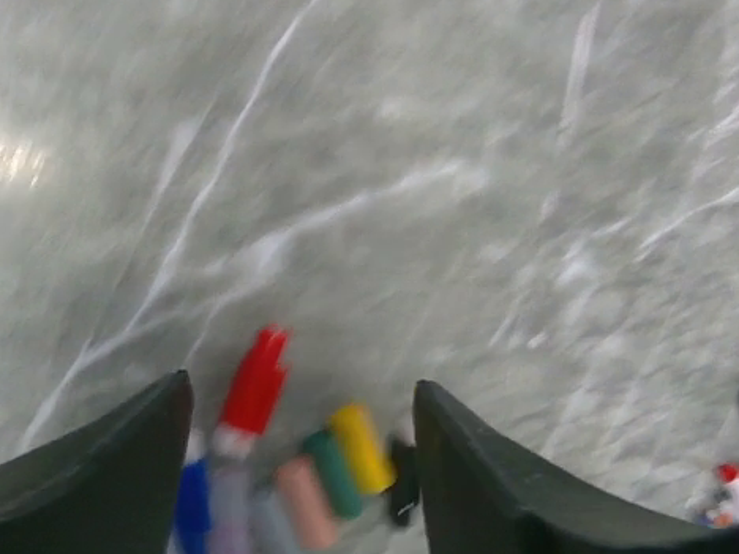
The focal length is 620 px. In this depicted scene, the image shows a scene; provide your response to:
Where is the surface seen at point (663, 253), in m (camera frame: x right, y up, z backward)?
(0.135, 0.010, -0.294)

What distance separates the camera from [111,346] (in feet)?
0.58

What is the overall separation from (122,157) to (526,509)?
15.1cm

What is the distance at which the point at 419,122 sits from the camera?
0.23 metres

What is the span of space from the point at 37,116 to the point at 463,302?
0.512ft

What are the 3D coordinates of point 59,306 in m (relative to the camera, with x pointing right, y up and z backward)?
(-0.088, -0.008, -0.170)

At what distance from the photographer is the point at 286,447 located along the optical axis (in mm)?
205

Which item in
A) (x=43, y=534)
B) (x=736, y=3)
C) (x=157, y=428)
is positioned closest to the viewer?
(x=43, y=534)

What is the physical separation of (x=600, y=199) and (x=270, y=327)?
158 millimetres

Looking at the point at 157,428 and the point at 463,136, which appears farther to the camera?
the point at 463,136

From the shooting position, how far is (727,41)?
308 mm

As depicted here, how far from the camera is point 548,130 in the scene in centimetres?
25.6

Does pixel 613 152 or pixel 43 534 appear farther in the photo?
pixel 613 152

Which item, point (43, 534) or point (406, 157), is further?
point (406, 157)

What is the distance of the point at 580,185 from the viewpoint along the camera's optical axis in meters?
0.27

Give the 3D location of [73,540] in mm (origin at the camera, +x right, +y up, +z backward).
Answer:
(-39, -34, -76)

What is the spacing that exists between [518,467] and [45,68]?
159mm

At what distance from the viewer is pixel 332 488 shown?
205 mm

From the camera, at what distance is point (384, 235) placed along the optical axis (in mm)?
221

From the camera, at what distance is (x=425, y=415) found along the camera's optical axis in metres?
0.13

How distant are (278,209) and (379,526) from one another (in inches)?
4.79

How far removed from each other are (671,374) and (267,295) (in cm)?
20.8

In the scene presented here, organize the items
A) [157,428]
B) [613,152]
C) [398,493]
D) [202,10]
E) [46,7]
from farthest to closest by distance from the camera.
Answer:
[613,152] > [398,493] > [202,10] > [46,7] > [157,428]
